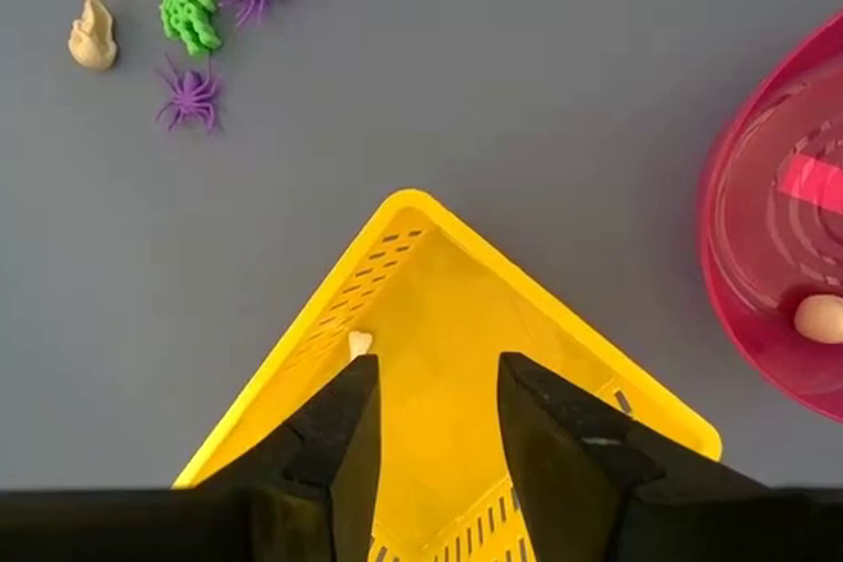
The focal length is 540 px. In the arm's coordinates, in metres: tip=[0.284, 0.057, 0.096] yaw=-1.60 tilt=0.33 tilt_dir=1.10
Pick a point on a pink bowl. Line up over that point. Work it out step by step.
Pink bowl: pixel (812, 157)
Where the gripper would land: (491, 290)
Error right in the image ≈ 0.096 m
Error up in the image ≈ 0.048 m
Image right, in the arm's axes = (cos(yaw), sin(yaw)) = (cos(-1.60), sin(-1.60)) = (-0.029, -1.000)
Image up, in the arm's axes = (-sin(yaw), cos(yaw)) = (1.000, -0.029)
Move = error right × image right + error up × image up = 0.096 × (-0.029, -1.000) + 0.048 × (1.000, -0.029) = (0.045, -0.097) m
Target = tip + move = (0.284, 0.057) + (0.045, -0.097) = (0.329, -0.040) m
Distance to move = √(0.045² + (-0.097)²) = 0.107 m
Lined up before moving (within 0.02 m)? 0.107 ≥ 0.02, so no
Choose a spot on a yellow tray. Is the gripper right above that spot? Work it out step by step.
Yellow tray: pixel (423, 288)
Where the gripper would land: (491, 290)
Error right in the image ≈ -0.025 m
Error up in the image ≈ -0.001 m
Image right, in the arm's axes = (cos(yaw), sin(yaw)) = (cos(-1.60), sin(-1.60)) = (-0.029, -1.000)
Image up, in the arm's axes = (-sin(yaw), cos(yaw)) = (1.000, -0.029)
Move = error right × image right + error up × image up = -0.025 × (-0.029, -1.000) + (-0.001) × (1.000, -0.029) = (0.000, 0.025) m
Target = tip + move = (0.284, 0.057) + (0.000, 0.025) = (0.284, 0.082) m
Distance to move = √(0.000² + 0.025²) = 0.025 m
Lined up (within 0.02 m)? 0.025 ≥ 0.02, so no
